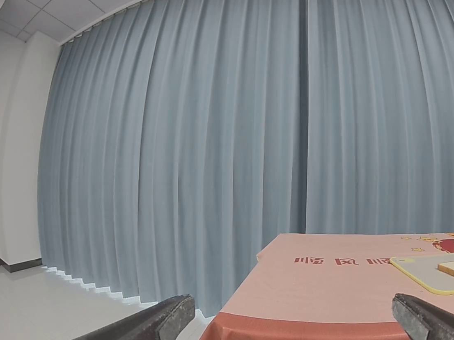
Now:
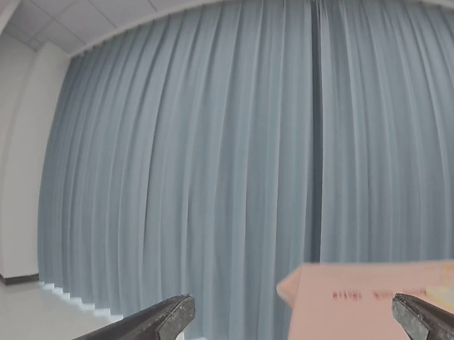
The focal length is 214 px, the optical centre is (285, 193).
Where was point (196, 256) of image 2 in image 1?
[187, 232]
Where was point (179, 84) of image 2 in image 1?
[167, 64]
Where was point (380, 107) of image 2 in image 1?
[368, 81]
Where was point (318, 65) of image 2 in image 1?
[305, 40]
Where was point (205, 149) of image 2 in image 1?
[194, 127]
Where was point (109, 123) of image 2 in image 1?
[101, 106]
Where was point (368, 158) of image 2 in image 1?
[355, 132]
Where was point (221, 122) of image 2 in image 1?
[208, 100]
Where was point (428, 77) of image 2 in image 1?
[419, 51]
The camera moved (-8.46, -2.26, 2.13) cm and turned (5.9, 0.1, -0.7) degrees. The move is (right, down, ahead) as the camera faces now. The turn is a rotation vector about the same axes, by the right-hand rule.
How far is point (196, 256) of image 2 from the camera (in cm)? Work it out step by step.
In image 1: (187, 232)
Lens distortion: too large to triangulate
Depth by eye ≈ 131.9 cm
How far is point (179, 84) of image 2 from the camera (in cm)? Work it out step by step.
In image 1: (167, 64)
Lens distortion: too large to triangulate
Depth by eye ≈ 145.6 cm
